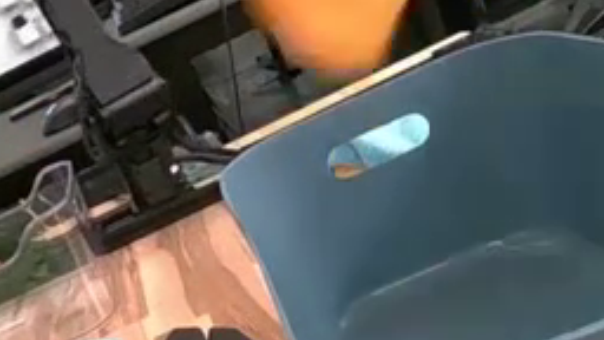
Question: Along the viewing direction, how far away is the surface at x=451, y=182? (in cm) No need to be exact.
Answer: 48 centimeters.

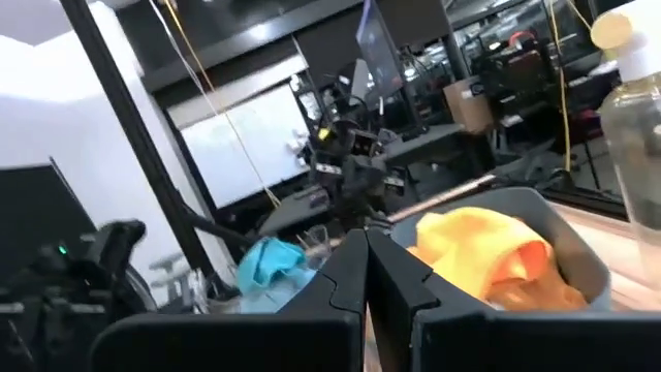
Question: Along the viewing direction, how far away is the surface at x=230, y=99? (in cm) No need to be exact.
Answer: 359 centimeters.

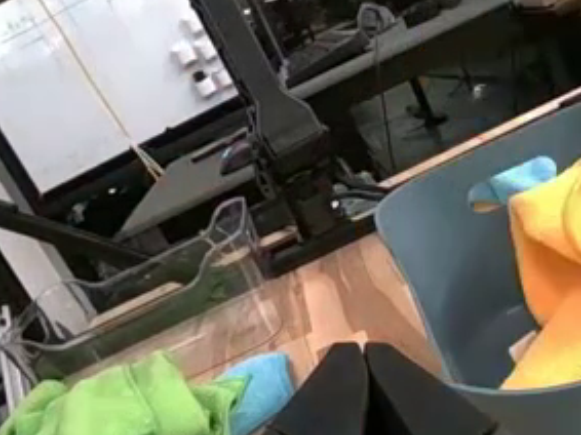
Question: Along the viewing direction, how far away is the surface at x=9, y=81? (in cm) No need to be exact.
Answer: 339 centimeters.

